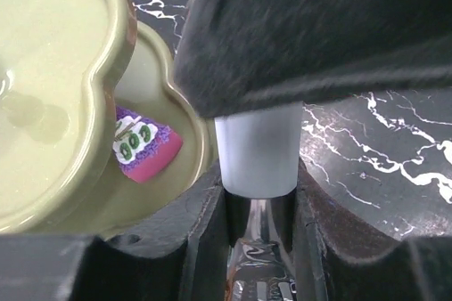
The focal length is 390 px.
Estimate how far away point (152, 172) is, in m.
0.31
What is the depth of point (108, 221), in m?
0.30
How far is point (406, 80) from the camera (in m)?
0.06
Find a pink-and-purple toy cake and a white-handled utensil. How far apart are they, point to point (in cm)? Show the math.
Pink-and-purple toy cake: at (141, 145), depth ≈ 28.7 cm
White-handled utensil: at (257, 154), depth ≈ 9.9 cm
Difference across the image ≈ 9.2 cm
Depth difference = 28.7 - 9.9 = 18.8 cm
Total distance = sqrt(difference across the image^2 + depth difference^2) = sqrt(9.2^2 + 18.8^2) = 20.9 cm
